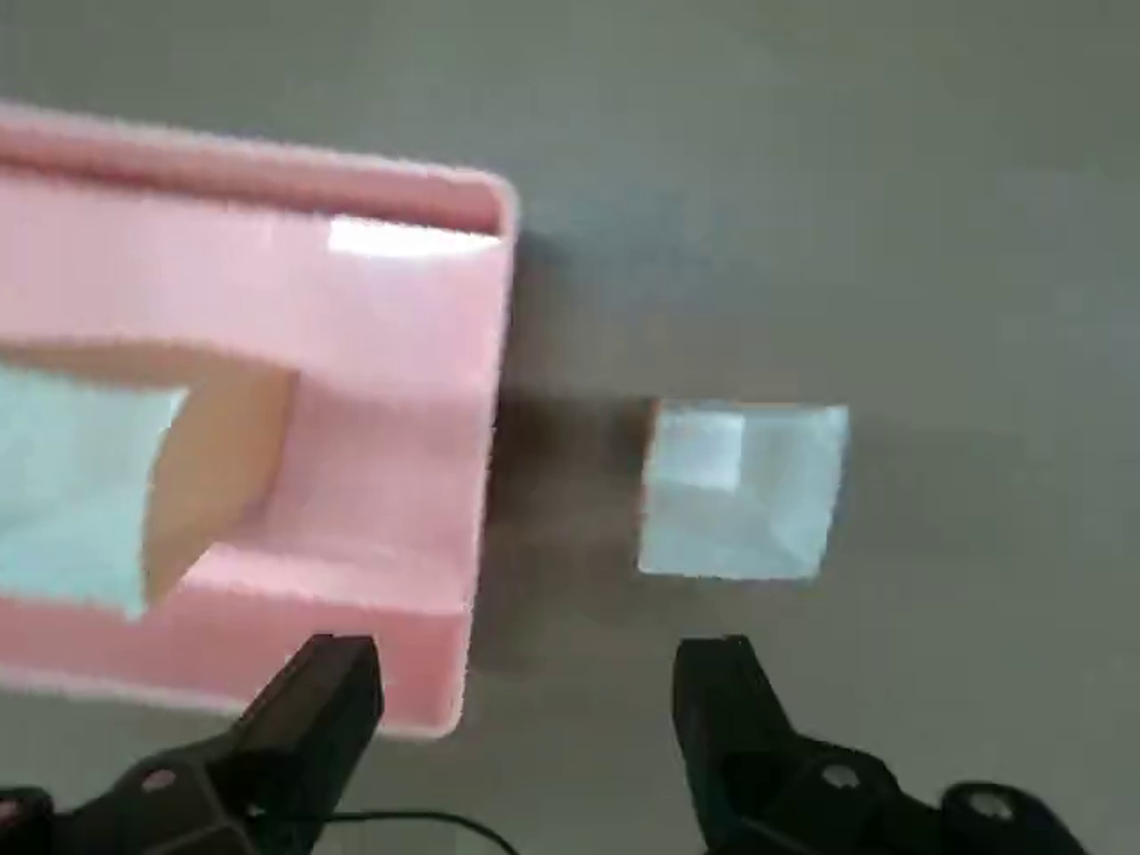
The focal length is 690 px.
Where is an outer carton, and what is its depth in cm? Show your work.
Pixel: (740, 490)
Edges: (641, 484), (838, 496)
Size in pixels = sqrt((838 - 641)^2 + (496 - 484)^2) = 197 px
Real size: about 7.8 cm
Depth = focal length * real size / size in pixels = 690 * 7.8 / 197 = 27.3 cm
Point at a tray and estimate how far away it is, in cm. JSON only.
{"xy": [410, 303], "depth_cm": 36.7}
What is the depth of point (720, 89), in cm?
34.8
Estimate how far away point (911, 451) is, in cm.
37.9
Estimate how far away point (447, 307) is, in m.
0.367
